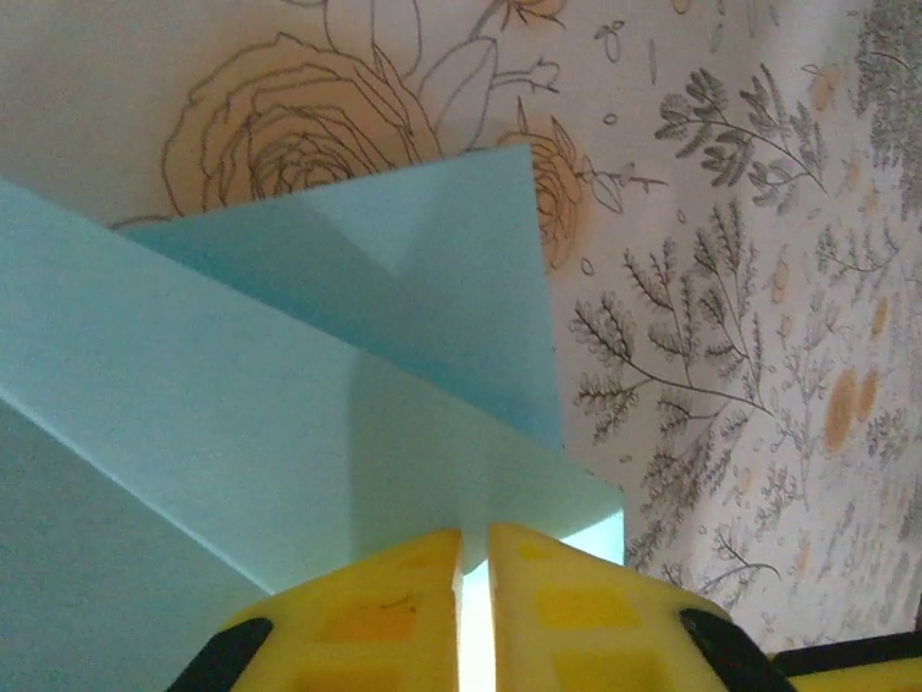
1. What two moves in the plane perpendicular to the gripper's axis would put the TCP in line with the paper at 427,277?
8 millimetres to the left / 44 millimetres up
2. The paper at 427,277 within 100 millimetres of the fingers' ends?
yes
